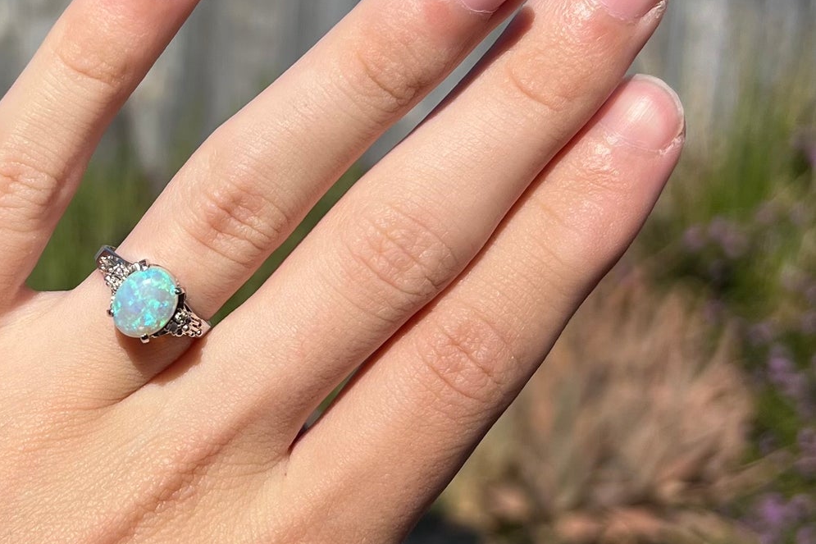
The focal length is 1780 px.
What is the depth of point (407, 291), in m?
0.269
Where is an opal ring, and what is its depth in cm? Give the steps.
Location: (147, 299)
Edge pixels: (96, 257), (194, 337)
Span in the image = √((194 - 96)² + (337 - 257)²) = 127 px
Real span ≈ 1.9 cm
Depth = focal length · real span / span in the image = 1780 · 1.9 / 127 = 26.6 cm
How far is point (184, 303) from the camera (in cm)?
27.1
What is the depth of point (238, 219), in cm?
27.4
